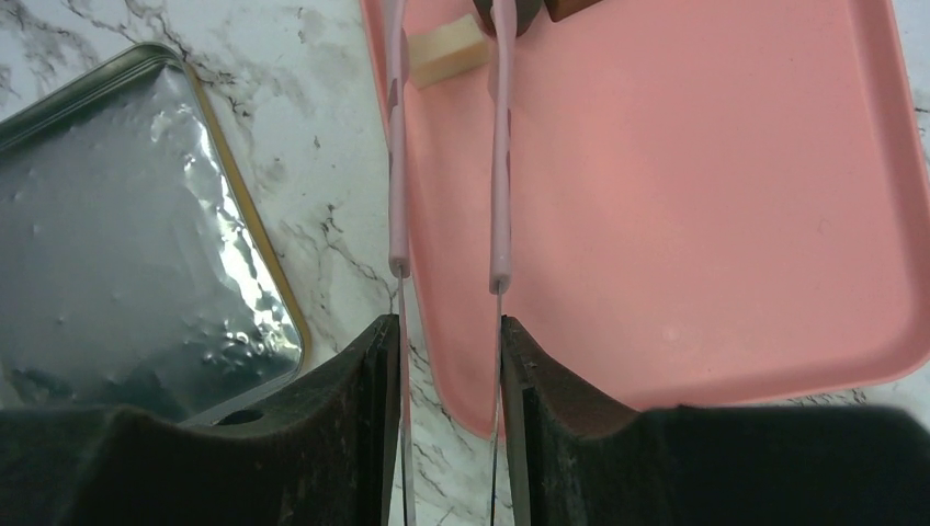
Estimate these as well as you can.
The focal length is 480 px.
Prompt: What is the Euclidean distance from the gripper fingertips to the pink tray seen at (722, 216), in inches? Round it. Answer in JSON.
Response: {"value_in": 6}

